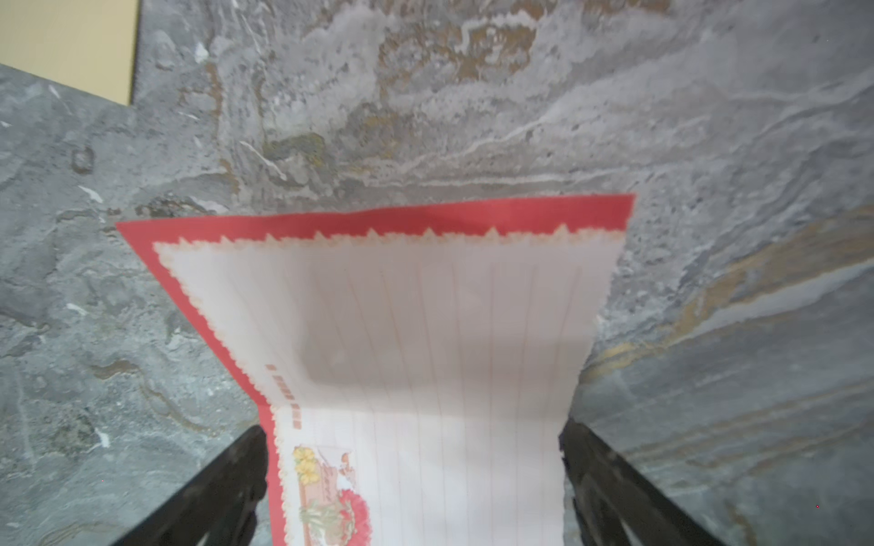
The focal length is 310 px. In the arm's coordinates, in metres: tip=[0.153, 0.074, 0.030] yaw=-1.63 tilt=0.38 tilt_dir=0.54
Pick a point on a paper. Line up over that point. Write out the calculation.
Paper: pixel (387, 444)
Spot straight below the gripper: (435, 399)
Gap right in the picture ≈ -0.020 m
Gap up in the picture ≈ -0.021 m
Picture right, in the arm's axes = (cos(yaw), sin(yaw)) = (cos(-1.63), sin(-1.63)) = (-0.059, -0.998)
Picture up, in the arm's axes = (-sin(yaw), cos(yaw)) = (0.998, -0.059)
Move = gap right × picture right + gap up × picture up = -0.020 × (-0.059, -0.998) + (-0.021) × (0.998, -0.059) = (-0.020, 0.021) m
New position = tip + move = (0.153, 0.074) + (-0.020, 0.021) = (0.133, 0.095) m
Distance to move = √((-0.020)² + 0.021²) = 0.029 m
Lined up before the move (within 0.02 m)? 0.029 ≥ 0.02, so no
